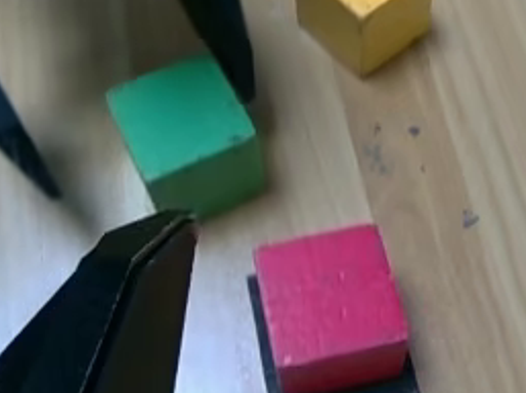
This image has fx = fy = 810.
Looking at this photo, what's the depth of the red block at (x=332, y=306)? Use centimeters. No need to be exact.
Close to 24 centimeters.
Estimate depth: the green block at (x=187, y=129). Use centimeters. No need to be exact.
Close to 27 centimeters.
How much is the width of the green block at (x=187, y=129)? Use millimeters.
About 41 millimeters across.
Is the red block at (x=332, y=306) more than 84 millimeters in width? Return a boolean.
False
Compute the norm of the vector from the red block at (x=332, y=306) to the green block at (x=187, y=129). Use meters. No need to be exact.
About 0.08 meters apart.
